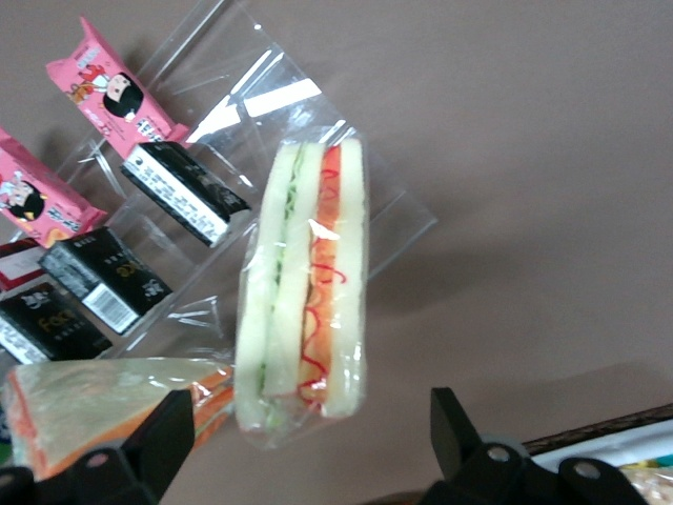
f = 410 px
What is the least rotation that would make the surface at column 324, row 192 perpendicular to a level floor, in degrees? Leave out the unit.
43
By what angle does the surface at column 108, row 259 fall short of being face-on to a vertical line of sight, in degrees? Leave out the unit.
86
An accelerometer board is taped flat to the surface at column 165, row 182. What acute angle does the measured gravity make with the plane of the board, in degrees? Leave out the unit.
86
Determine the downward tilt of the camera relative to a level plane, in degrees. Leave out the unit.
76
